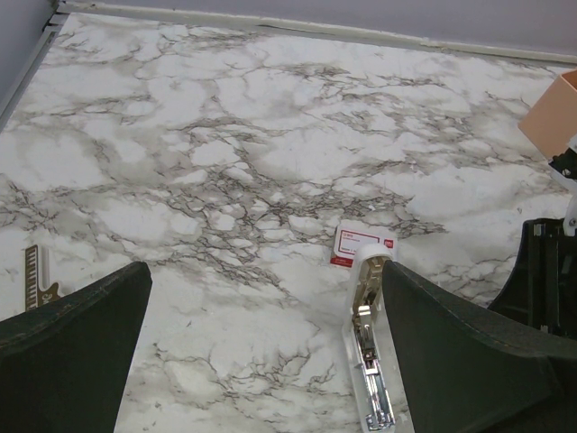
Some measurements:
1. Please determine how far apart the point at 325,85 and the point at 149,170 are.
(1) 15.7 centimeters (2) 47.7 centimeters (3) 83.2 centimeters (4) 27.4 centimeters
(4)
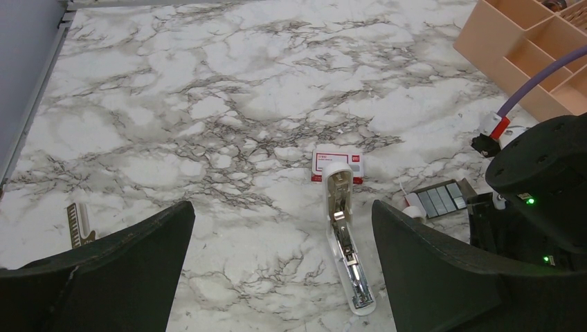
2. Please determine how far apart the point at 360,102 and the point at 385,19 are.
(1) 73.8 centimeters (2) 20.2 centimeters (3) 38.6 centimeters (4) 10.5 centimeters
(2)
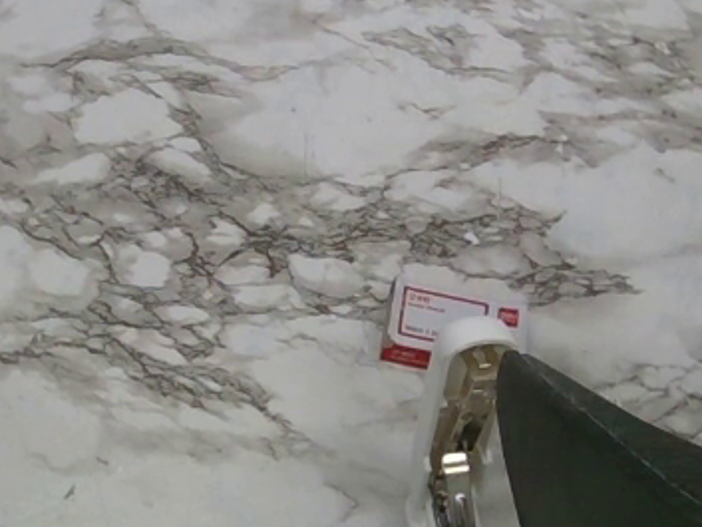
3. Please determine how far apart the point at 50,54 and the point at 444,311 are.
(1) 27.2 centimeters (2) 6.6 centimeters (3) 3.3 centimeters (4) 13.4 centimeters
(1)
